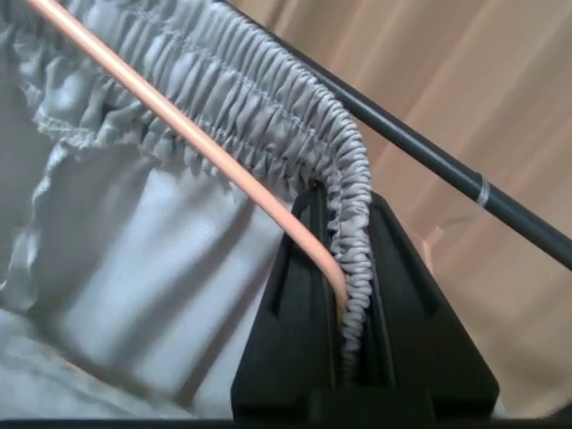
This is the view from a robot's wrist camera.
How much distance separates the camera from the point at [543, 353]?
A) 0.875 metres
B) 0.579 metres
B) 0.579 metres

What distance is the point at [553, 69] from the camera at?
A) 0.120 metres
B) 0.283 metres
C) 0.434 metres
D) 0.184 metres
C) 0.434 metres

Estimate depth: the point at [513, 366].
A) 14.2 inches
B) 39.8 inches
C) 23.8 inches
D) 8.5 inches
C) 23.8 inches

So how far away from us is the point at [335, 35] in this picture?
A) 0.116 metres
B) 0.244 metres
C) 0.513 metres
C) 0.513 metres

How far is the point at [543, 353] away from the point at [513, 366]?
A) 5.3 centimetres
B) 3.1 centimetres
A) 5.3 centimetres

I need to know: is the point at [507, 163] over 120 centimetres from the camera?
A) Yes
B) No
B) No

